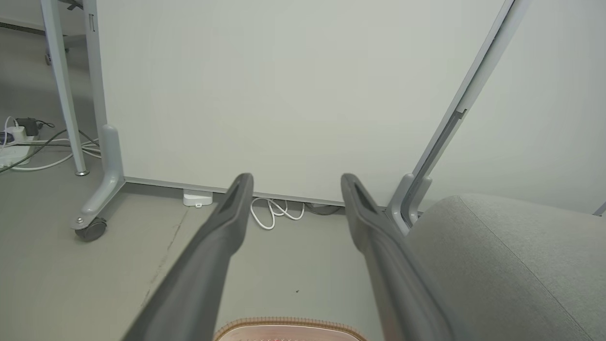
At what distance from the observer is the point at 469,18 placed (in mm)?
577

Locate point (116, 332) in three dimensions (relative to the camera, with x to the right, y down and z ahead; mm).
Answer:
(-365, 318, 453)

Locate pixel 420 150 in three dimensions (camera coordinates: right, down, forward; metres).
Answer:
(0.399, -0.068, 0.789)

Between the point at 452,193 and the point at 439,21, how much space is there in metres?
0.633

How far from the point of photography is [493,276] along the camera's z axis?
423mm

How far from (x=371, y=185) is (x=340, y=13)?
545 mm

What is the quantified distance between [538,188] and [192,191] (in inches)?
53.91

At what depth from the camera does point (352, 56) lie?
600 millimetres

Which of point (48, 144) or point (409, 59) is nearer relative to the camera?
point (409, 59)

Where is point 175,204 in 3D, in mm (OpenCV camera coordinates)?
(-413, 111, 770)

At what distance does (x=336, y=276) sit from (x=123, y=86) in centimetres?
76.0

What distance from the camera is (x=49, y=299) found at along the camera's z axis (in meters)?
0.464

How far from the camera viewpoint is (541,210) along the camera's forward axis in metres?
0.562

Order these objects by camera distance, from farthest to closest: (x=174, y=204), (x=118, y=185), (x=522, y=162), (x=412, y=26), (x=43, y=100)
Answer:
(x=43, y=100) → (x=522, y=162) → (x=174, y=204) → (x=118, y=185) → (x=412, y=26)

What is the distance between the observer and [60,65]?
0.623 metres

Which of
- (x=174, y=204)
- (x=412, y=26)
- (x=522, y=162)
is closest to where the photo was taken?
(x=412, y=26)

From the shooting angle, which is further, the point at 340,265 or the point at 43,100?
the point at 43,100

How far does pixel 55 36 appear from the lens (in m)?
0.590

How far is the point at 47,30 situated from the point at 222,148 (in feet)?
1.811

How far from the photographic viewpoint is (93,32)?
503 millimetres

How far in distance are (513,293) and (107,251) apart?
869mm

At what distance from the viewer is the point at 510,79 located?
67.5cm

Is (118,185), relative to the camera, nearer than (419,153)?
Yes
